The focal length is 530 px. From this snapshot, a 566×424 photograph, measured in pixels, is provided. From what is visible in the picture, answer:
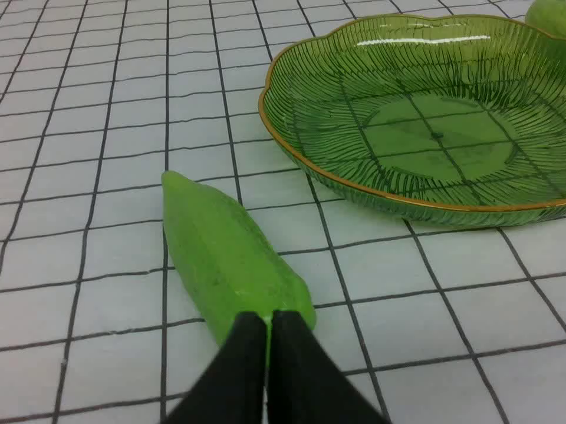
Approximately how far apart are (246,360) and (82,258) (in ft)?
0.787

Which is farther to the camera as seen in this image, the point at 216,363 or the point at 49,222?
the point at 49,222

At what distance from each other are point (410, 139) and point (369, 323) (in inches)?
6.56

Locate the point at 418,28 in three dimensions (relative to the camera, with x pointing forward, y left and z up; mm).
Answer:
(429, -106, 145)

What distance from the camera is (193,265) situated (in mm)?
247

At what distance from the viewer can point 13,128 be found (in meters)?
0.412

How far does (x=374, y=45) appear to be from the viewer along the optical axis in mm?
430

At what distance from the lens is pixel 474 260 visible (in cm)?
29.8

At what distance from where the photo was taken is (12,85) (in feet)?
1.527

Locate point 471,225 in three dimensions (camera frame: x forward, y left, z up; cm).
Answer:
(29.3, -10.1, -0.8)

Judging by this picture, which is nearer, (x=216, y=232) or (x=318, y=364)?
(x=318, y=364)

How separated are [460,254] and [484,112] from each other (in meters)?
0.153

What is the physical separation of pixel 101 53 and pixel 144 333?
1.117 ft

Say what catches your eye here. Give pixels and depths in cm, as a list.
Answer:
- cucumber toy (221, 252): 24.1 cm

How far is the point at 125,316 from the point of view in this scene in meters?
0.272

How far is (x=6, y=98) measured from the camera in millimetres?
448

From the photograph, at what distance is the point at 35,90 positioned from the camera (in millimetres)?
457

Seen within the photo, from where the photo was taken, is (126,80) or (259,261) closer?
(259,261)
